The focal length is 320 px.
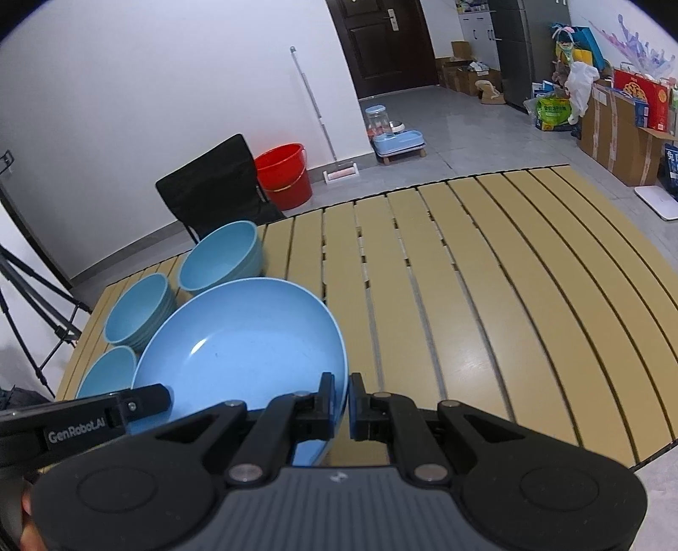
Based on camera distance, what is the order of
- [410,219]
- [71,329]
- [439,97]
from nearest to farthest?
[410,219] < [71,329] < [439,97]

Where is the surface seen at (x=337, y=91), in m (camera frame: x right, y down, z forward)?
(-0.013, -1.143, 1.380)

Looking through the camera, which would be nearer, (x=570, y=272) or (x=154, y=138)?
(x=570, y=272)

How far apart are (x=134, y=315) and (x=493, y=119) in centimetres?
257.8

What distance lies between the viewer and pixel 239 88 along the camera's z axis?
51.84 inches

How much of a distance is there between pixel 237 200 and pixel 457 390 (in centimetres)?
102.2

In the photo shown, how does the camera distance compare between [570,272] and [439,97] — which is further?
[439,97]

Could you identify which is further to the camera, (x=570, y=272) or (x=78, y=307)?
(x=78, y=307)

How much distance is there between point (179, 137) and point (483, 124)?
6.787 feet

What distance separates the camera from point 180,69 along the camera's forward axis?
45.91 inches

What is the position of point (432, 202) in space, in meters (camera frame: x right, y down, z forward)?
(0.152, -0.173, 0.485)

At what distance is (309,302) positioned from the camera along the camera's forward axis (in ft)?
0.57

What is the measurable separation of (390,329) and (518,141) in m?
1.97

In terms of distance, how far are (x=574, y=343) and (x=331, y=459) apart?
27.1cm

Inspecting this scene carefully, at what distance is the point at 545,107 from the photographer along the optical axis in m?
1.50

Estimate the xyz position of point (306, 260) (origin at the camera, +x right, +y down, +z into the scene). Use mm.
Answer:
(-51, -71, 472)

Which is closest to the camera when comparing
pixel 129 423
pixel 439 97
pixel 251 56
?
pixel 129 423

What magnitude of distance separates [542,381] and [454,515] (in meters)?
0.27

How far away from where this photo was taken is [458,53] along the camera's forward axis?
2632 mm

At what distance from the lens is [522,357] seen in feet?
0.90

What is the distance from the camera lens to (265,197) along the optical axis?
1119 mm

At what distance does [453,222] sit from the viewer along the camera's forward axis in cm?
43.6

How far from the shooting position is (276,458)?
0.210 ft
